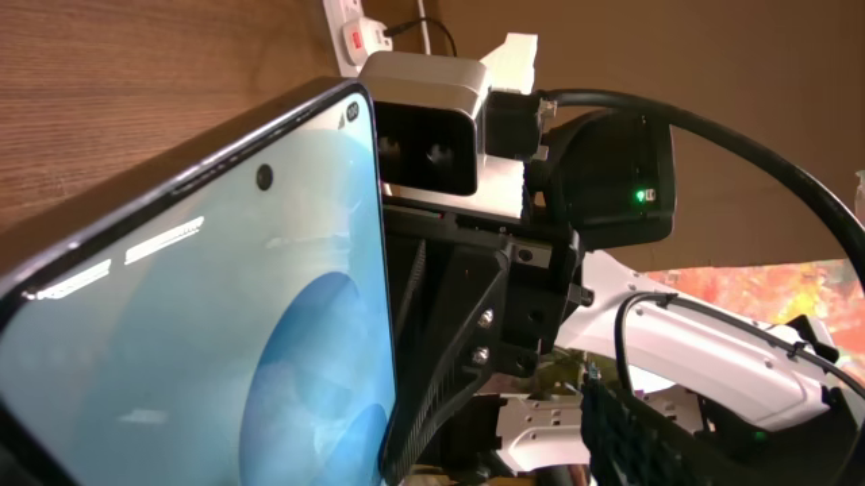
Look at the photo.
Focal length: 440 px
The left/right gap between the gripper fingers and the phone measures 2.6cm to the left.
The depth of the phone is 6.3cm.
